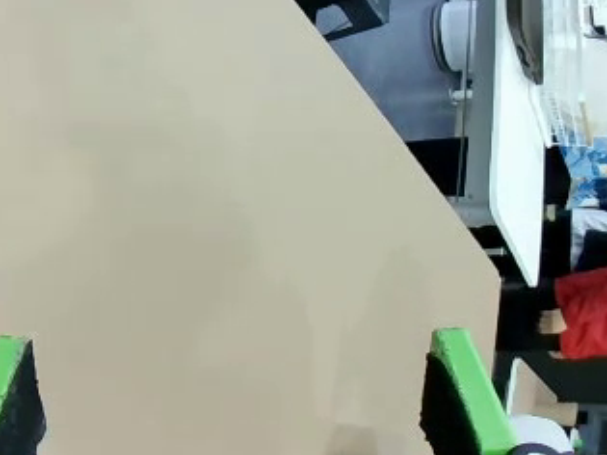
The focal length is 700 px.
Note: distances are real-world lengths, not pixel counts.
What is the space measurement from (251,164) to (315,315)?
0.160m

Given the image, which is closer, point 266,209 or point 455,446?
point 455,446

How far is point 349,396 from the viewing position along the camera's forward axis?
675 mm

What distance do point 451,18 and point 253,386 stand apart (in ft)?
11.117

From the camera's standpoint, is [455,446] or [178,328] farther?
[178,328]

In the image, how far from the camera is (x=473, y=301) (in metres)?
1.095

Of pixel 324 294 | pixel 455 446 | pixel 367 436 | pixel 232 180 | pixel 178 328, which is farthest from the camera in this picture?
pixel 367 436

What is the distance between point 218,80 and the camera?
47.0cm

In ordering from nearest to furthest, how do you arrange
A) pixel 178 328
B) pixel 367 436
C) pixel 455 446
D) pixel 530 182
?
1. pixel 455 446
2. pixel 178 328
3. pixel 367 436
4. pixel 530 182

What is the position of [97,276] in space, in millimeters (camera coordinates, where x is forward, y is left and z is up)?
(371, 112, -28)

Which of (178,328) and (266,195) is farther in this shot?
(266,195)

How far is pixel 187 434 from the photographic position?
1.455ft

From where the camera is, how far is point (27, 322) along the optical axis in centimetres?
32.7

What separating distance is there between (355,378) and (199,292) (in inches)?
10.93

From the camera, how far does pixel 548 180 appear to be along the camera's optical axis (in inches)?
78.31

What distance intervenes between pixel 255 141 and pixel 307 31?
0.136 metres

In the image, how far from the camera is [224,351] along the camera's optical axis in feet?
1.576

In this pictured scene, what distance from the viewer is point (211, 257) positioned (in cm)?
46.7

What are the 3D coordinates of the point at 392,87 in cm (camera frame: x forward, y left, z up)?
(312.8, -41.0, 62.7)

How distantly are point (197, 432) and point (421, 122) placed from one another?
3121 millimetres

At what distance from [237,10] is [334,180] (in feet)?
0.642

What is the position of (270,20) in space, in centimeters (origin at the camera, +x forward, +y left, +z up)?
(53.3, 2.4, 16.2)

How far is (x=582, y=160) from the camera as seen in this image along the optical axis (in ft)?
6.496
